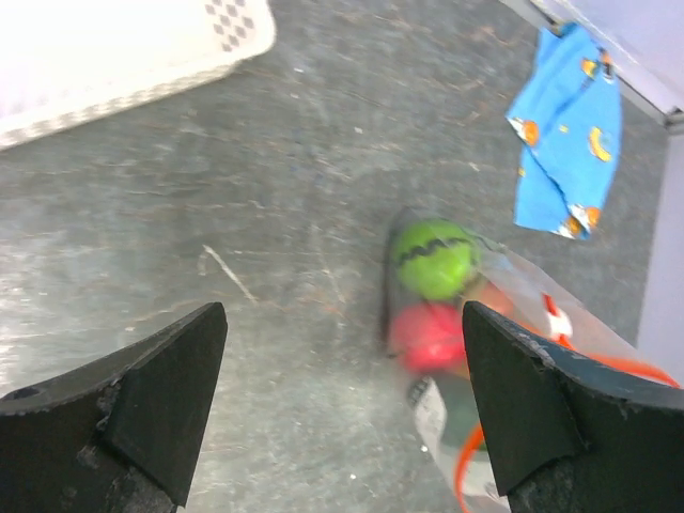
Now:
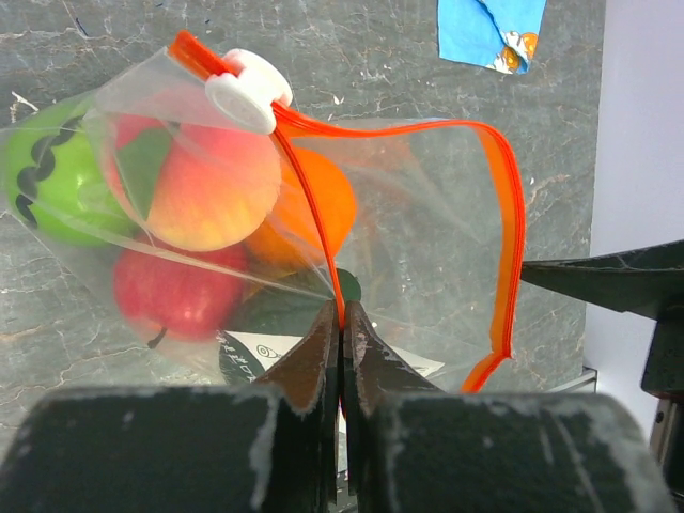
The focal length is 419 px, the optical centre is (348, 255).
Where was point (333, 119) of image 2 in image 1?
hidden
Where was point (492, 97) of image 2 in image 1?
[553, 257]
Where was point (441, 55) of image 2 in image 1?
[516, 222]
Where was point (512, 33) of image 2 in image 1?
[577, 205]
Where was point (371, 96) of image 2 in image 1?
hidden
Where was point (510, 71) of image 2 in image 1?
[572, 235]
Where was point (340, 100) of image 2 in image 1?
hidden
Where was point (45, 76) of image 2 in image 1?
[229, 234]
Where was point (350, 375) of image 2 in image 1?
on the gripper
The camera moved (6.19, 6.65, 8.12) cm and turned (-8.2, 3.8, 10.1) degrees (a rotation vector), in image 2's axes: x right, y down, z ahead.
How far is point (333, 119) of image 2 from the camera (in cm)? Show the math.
In image 1: hidden, so can't triangulate
Estimated depth ≈ 38.7 cm
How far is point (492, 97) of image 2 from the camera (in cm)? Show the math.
In image 1: (553, 257)
Lens distortion: small
Corrected for the turn = (553, 257) rotated by (8.2, -3.8, -10.1) degrees = (515, 165)
Parallax in y = 165 - 97 = 68 px
Pixels from centre = 165 - 255 = -90 px
Depth = (focal length × move down - pixels from centre × move ahead) / parallax = (419 × 6.65 - (-90) × 8.12) / 68 = (2786.35 - (-730.8)) / 68 = 3517.15 / 68 = 51.7 cm
